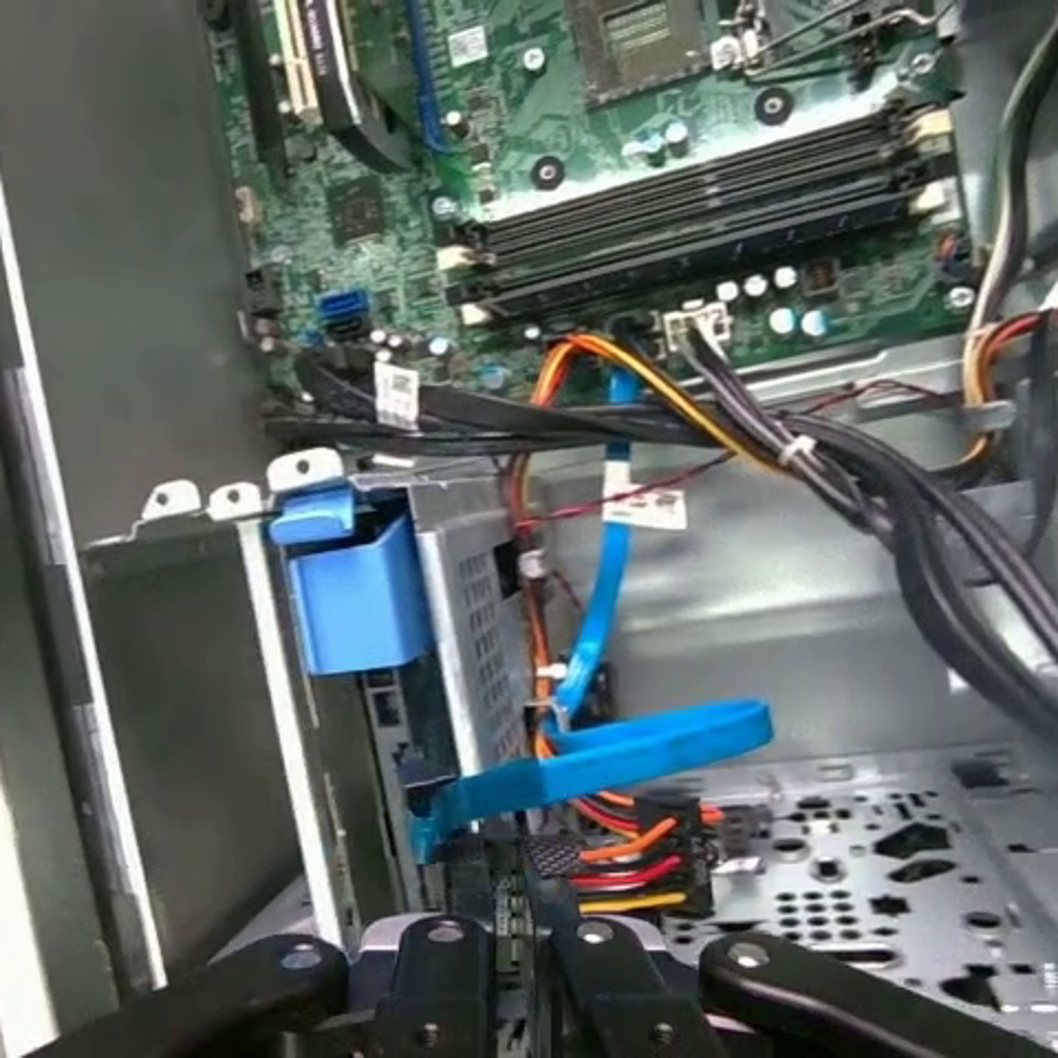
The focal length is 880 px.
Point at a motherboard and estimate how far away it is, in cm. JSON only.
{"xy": [477, 177], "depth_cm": 30.9}
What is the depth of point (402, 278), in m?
0.321
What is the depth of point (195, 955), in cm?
22.7
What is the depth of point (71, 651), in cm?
19.5
